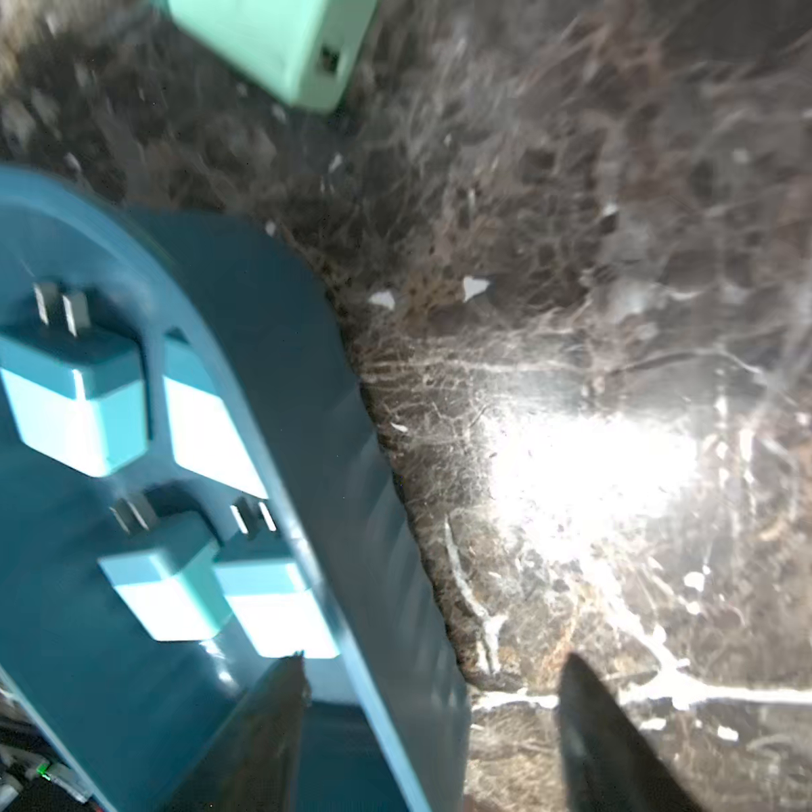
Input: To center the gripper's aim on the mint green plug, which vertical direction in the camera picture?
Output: Up
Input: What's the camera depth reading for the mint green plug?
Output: 0.097 m
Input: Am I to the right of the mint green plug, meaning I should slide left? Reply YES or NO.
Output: YES
